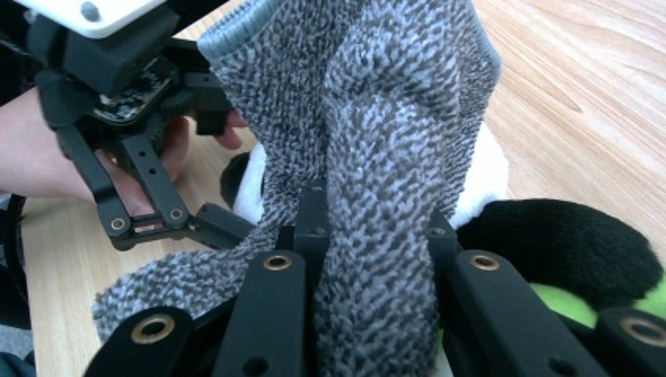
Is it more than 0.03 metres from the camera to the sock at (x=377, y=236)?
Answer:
yep
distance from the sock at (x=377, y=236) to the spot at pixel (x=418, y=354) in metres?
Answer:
About 0.024 metres apart.
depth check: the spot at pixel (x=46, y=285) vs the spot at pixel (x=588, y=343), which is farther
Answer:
The spot at pixel (x=46, y=285) lies farther out.
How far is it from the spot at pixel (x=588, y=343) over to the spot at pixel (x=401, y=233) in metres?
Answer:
That's roughly 0.037 metres.
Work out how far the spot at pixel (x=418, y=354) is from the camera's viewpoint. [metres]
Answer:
Somewhere near 0.067 metres.
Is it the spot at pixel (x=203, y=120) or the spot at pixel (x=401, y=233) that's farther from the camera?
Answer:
The spot at pixel (x=203, y=120) is farther.
